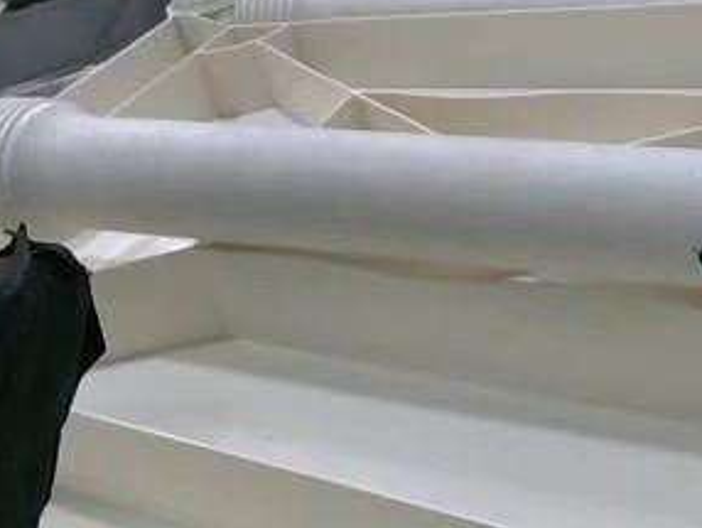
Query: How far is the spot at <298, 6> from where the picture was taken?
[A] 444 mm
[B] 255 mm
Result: [A]
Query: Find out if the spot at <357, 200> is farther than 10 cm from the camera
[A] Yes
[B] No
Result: [A]
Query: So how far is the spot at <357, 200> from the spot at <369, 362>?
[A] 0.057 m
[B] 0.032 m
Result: [A]
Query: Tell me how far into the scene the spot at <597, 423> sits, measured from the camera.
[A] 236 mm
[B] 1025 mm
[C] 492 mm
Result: [A]
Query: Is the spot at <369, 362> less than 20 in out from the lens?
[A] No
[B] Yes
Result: [B]
